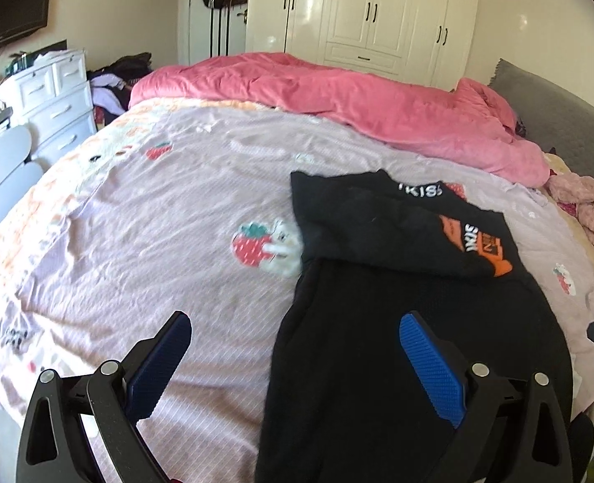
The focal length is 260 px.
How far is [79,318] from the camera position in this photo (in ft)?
0.59

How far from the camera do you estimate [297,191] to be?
345mm

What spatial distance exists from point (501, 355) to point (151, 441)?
1.140 ft

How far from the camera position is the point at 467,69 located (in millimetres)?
1916

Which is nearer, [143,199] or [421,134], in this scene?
[143,199]

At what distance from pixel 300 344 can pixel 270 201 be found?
213mm

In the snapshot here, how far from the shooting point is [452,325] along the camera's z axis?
229 mm

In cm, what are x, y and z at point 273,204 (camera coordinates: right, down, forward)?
(-3.2, -5.1, 34.6)

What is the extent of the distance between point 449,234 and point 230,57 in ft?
4.61

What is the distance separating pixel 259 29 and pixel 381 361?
109.96 inches

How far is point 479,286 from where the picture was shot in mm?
271

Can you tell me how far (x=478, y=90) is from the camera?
88.7 centimetres

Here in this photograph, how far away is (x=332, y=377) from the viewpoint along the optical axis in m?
0.17

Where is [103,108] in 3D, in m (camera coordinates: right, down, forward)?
(-1.158, -0.805, 1.059)

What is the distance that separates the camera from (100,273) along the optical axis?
0.23 meters

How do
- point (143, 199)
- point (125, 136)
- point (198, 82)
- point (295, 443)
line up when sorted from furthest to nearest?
point (198, 82) → point (125, 136) → point (143, 199) → point (295, 443)

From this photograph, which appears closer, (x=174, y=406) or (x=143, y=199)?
(x=174, y=406)

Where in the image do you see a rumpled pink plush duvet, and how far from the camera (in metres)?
[336,92], 0.588 metres
